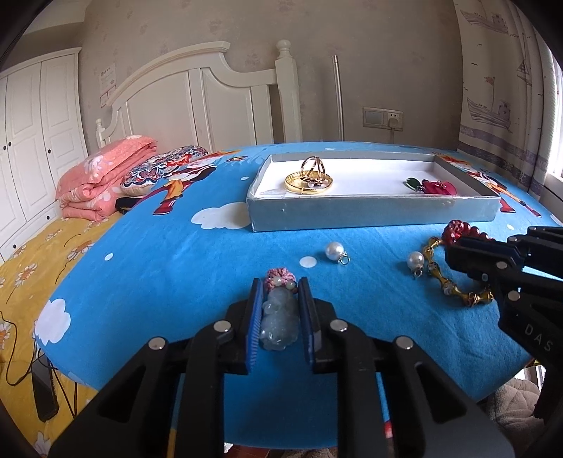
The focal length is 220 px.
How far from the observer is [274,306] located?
0.364 feet

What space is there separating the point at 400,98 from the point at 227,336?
972 millimetres

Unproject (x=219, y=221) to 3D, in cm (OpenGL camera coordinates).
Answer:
(-6.5, 1.2, -22.5)

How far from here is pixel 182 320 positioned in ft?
0.395

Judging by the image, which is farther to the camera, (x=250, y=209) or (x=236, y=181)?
(x=236, y=181)

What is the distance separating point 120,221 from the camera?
10.30 inches

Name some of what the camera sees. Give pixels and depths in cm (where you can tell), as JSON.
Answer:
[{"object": "pale green jade pendant", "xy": [277, 321], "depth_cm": 10.7}, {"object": "shallow grey tray", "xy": [369, 208], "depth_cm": 17.5}, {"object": "gold chain bracelet", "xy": [454, 287]}, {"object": "blue cartoon cloth", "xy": [175, 246], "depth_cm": 19.1}, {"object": "white headboard", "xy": [197, 92], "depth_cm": 82.5}, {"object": "pink knot", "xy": [277, 277], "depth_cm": 12.5}]

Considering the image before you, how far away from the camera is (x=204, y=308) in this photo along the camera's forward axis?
129 mm

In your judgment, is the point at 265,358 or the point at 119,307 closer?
the point at 265,358

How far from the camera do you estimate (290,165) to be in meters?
0.320

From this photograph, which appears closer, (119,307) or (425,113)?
(119,307)

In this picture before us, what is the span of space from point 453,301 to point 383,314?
54 mm

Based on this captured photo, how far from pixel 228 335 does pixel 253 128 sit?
0.937 metres

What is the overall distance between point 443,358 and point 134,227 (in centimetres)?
32.8

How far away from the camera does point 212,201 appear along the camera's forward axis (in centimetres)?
27.2

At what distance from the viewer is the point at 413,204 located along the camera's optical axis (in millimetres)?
168

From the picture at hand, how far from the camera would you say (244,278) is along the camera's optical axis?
15.0 centimetres

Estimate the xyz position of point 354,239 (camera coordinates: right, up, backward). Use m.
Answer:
(0.061, -0.006, -0.175)
